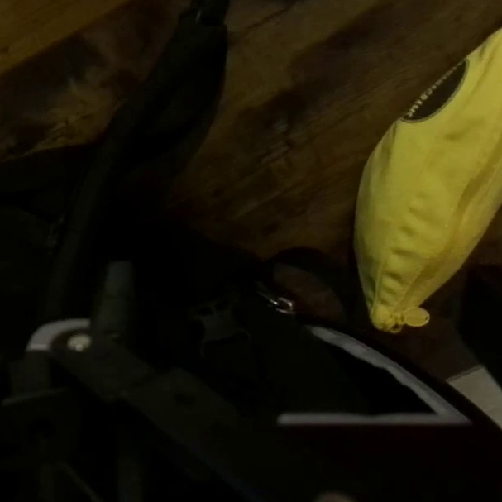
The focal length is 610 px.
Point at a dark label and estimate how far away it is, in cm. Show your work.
Position in the image: (438, 95)
Opposite edges: (410, 121), (467, 68)
Size in pixels = sqrt((467 - 410)**2 + (121 - 68)**2) = 78 px
Actual size ~ 4.5 cm
Distance from the camera = focal length * actual size / size in pixels = 610 * 4.5 / 78 = 35.2 cm
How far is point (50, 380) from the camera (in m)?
0.11
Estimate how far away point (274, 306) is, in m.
0.31
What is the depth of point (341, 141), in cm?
40.9
